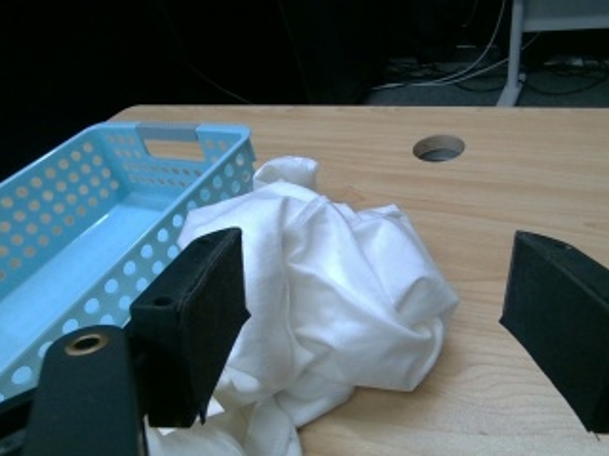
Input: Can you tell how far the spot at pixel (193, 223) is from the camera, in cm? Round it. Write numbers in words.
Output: Twenty-four centimetres.
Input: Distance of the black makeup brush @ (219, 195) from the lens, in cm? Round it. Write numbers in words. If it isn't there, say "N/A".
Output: N/A
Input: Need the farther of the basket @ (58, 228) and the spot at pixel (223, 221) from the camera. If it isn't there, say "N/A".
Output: The basket @ (58, 228).
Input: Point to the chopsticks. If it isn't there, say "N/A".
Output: N/A
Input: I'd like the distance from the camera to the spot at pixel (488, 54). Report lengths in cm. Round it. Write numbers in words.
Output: One hundred seventy-four centimetres.
